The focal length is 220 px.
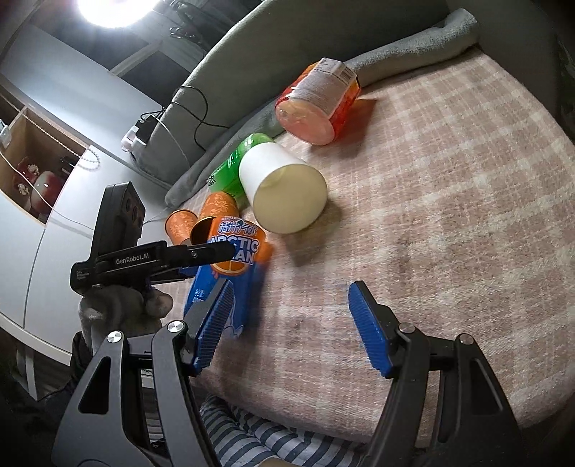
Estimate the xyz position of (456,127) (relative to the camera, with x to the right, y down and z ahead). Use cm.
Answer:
(15.6, -9.3, 14.5)

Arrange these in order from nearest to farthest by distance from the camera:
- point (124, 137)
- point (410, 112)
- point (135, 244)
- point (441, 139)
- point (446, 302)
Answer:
point (446, 302), point (441, 139), point (410, 112), point (135, 244), point (124, 137)

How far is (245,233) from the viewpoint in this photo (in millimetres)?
223

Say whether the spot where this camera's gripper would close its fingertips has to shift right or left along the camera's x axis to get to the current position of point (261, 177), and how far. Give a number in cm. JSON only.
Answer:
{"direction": "left", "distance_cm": 2.5}

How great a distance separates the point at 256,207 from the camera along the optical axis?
19.1 centimetres

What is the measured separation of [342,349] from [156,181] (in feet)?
2.364

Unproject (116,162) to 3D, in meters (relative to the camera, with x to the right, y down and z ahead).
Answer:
(-0.565, -0.213, 0.539)

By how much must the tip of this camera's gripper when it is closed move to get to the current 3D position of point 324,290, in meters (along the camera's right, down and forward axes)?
(0.028, 0.016, 0.047)

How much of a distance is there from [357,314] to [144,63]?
124.8cm

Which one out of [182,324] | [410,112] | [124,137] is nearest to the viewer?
[182,324]

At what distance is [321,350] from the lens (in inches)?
5.99

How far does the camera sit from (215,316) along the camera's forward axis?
90 millimetres

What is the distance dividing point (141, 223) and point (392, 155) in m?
0.298

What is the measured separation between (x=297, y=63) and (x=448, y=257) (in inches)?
13.60

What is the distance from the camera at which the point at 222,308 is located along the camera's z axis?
10.0 cm

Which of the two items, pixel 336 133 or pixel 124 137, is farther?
pixel 124 137

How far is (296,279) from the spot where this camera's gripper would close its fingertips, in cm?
7.5

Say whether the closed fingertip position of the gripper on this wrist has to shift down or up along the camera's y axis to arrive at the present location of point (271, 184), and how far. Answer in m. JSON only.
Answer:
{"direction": "up", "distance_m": 0.072}

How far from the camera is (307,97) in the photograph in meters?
0.201

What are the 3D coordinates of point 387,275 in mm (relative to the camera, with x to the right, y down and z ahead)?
(71, 35, 145)

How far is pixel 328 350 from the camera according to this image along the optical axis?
0.148m

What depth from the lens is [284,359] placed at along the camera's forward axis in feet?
0.554

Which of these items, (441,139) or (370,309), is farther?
(441,139)

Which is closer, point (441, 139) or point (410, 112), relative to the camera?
point (441, 139)

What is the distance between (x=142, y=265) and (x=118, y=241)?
6.0 centimetres

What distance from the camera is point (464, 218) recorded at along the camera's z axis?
11.9cm

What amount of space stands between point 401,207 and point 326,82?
16.0 centimetres
